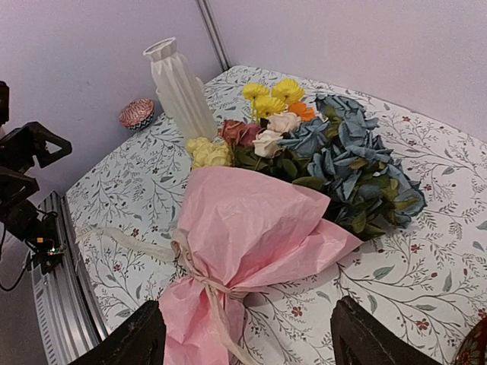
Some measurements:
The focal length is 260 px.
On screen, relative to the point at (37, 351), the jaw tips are higher.
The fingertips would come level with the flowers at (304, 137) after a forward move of 0.253 m.
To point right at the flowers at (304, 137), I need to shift 0.077 m to the right and 0.000 m up.
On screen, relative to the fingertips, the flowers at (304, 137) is higher.
